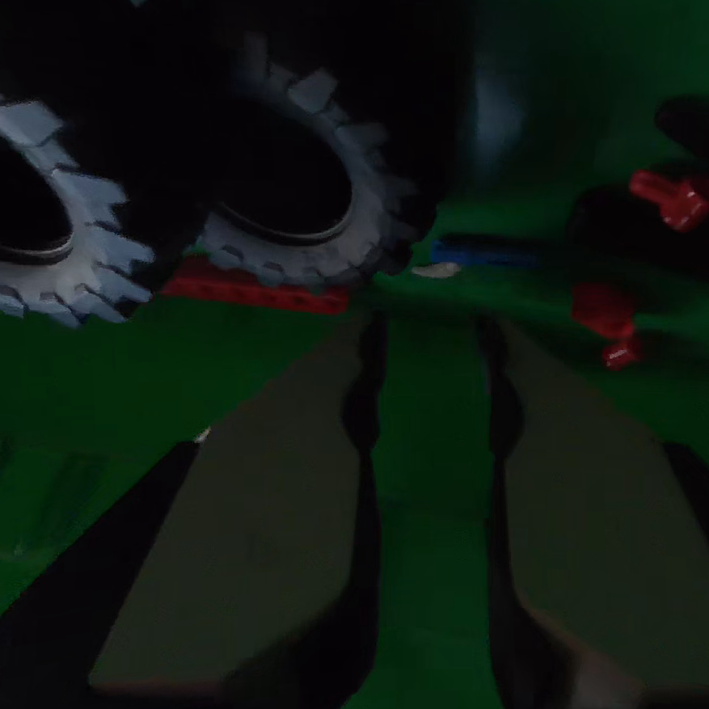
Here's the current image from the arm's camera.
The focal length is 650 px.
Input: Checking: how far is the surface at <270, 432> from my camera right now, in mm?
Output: Roughly 98 millimetres from the viewpoint.
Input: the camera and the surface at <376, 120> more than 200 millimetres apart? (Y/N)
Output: N
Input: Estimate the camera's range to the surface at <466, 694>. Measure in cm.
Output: I'd say 12.0 centimetres.
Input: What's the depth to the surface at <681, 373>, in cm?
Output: Looks like 15.0 centimetres.
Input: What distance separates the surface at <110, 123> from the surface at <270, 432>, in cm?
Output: I'd say 4.5 centimetres.
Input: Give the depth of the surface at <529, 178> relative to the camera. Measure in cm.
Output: It's 12.5 centimetres away.
